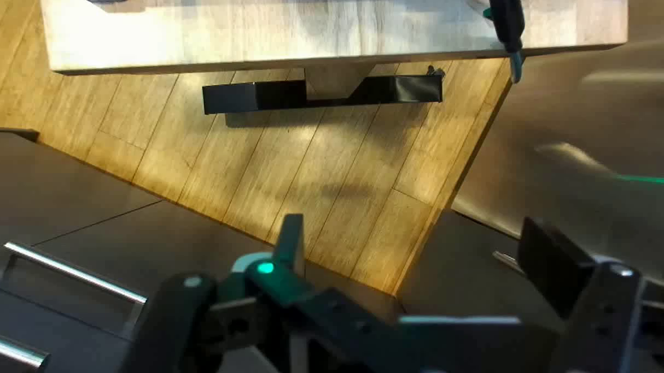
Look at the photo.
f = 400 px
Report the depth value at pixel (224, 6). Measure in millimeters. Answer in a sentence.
Seen from the camera, pixel (224, 6) lies at a depth of 367 mm.
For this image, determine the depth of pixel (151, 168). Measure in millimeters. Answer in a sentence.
Pixel (151, 168) sits 1067 mm from the camera.
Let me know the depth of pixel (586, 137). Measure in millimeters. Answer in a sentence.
Along the camera's viewing axis, pixel (586, 137) is 695 mm out.
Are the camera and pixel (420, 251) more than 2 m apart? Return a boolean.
False
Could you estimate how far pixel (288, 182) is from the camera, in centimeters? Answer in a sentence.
The range from the camera to pixel (288, 182) is 108.9 cm.
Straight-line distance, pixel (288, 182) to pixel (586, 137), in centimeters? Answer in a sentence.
Pixel (586, 137) lies at a distance from pixel (288, 182) of about 68.8 cm.
